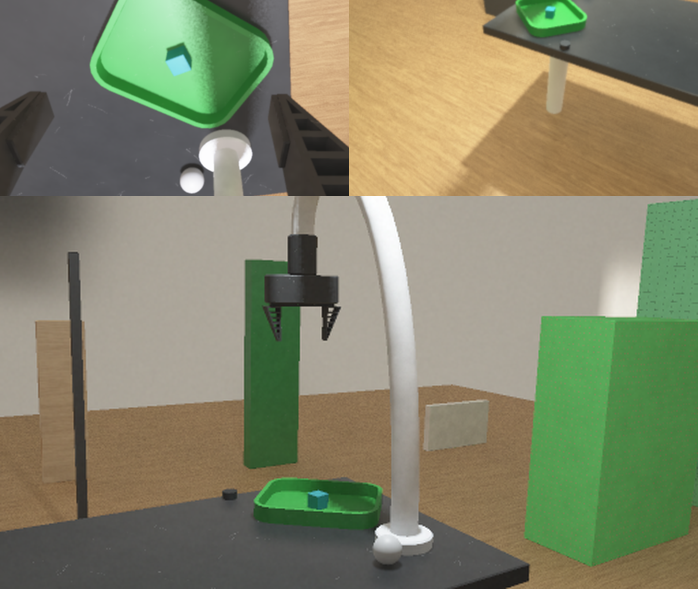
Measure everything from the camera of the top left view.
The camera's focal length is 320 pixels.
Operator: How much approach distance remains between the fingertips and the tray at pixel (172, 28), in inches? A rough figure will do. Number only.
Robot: 11
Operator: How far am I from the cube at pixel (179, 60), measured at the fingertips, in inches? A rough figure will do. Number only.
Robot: 12
